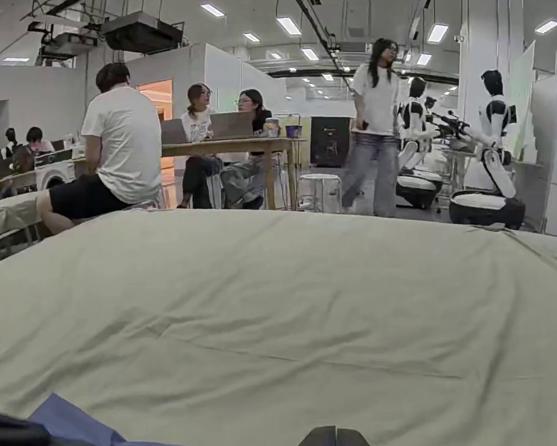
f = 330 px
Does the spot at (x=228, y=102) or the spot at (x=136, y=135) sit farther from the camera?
The spot at (x=228, y=102)
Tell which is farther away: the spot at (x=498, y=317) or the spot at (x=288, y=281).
The spot at (x=288, y=281)
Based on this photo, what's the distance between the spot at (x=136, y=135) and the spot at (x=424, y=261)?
1.56 metres
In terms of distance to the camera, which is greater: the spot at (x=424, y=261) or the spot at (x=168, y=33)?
The spot at (x=168, y=33)
